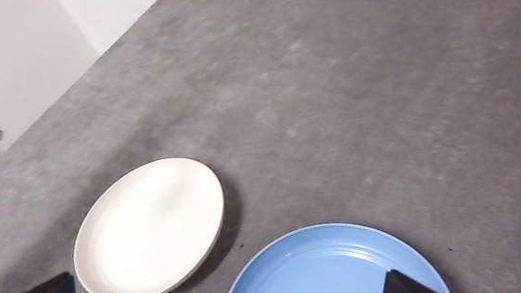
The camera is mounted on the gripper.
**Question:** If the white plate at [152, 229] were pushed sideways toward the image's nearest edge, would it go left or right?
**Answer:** left

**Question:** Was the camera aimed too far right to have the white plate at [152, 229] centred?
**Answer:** yes

